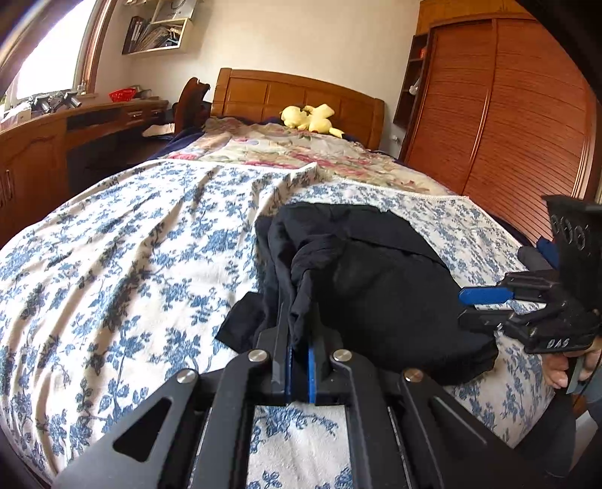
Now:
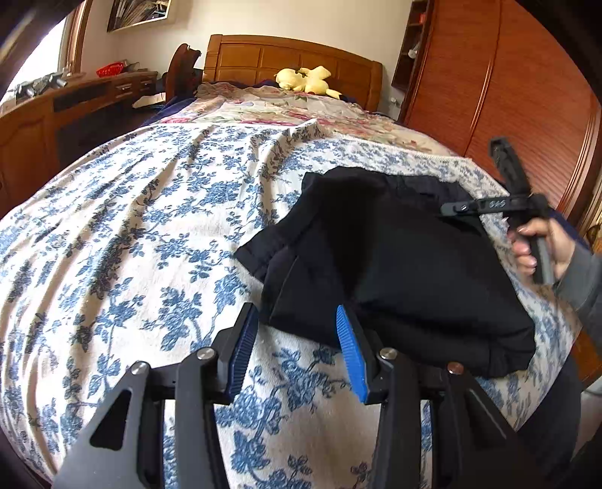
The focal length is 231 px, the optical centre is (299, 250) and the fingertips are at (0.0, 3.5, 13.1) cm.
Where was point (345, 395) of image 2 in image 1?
[315, 428]
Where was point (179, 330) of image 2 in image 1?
[180, 366]
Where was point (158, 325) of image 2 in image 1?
[162, 360]
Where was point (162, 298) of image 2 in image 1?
[166, 337]
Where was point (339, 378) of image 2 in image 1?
[311, 414]
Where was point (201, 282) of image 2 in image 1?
[201, 326]
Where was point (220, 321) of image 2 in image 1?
[215, 361]
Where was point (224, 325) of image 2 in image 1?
[219, 365]
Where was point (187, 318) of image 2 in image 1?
[188, 356]
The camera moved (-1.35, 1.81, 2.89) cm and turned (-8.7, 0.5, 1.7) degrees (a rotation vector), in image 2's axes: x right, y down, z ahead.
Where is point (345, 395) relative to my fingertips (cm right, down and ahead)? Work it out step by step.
In image 1: (315, 428)
Lens distortion: too large to triangulate
Depth by eye ≈ 11.4 cm
Right of the camera ≈ 2.7 cm
Down from the camera ≈ 8.5 cm
Offset = (right, down, depth) - fingertips = (2.7, 8.5, 11.4) - (0.0, 3.5, 13.1) = (2.7, 5.0, -1.7) cm
Between the fingers? no
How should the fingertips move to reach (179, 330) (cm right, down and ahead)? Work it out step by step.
In image 1: (180, 366)
Lens distortion: too large to triangulate
Depth by eye ≈ 13.3 cm
Right of the camera ≈ -8.0 cm
Down from the camera ≈ 5.4 cm
Offset = (right, down, depth) - fingertips = (-8.0, 5.4, 13.3) - (0.0, 3.5, 13.1) = (-8.0, 1.9, 0.2) cm
Between the fingers? no
